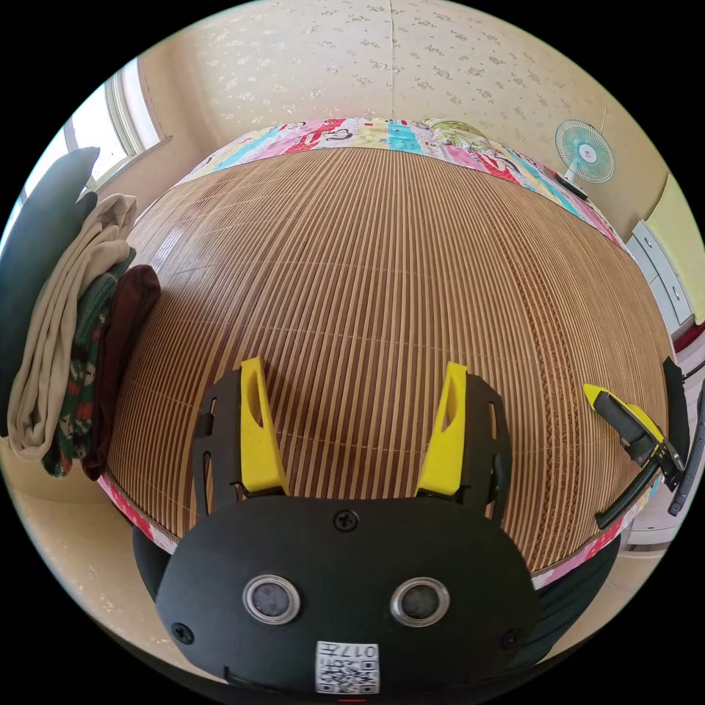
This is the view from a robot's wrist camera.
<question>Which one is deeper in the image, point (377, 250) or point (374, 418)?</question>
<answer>Point (377, 250)</answer>
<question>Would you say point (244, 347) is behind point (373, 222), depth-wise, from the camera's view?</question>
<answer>No</answer>
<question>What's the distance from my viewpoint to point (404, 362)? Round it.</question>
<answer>7 inches</answer>
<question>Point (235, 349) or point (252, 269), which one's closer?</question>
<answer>Point (235, 349)</answer>
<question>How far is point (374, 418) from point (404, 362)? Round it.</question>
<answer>2 inches</answer>
